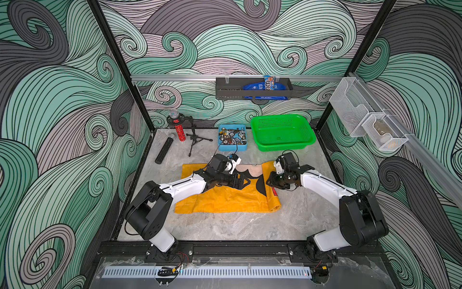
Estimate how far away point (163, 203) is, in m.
0.450
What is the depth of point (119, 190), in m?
0.910
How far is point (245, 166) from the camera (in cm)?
102.8
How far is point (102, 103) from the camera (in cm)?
78.7
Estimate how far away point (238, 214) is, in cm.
85.8
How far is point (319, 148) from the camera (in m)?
1.135
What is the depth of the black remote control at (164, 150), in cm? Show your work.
Real size ~ 18.9 cm
Edges: (157, 163), (171, 137)
Size in the image = sqrt((171 - 157)**2 + (163 - 137)**2) = 30 px
Focal length ~ 170 px
Depth = focal length * real size / size in the image = 170 * 18.9 / 30 = 107.1 cm
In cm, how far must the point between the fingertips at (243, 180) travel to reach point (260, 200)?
15.1
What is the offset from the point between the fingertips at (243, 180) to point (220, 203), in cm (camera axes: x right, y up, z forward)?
-11.4, -12.3, 3.2
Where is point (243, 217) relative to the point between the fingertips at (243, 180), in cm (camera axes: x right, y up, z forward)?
-0.4, -17.8, -0.5
